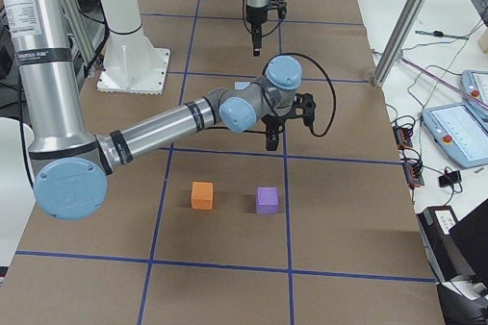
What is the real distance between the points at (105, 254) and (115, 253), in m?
0.03
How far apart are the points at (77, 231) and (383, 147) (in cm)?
105.7
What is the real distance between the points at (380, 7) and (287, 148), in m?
1.24
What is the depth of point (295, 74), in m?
0.74
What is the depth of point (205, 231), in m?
1.07
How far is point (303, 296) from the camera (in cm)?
96.5
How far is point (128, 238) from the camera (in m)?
1.06
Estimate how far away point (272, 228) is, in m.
1.08
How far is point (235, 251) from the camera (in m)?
1.03
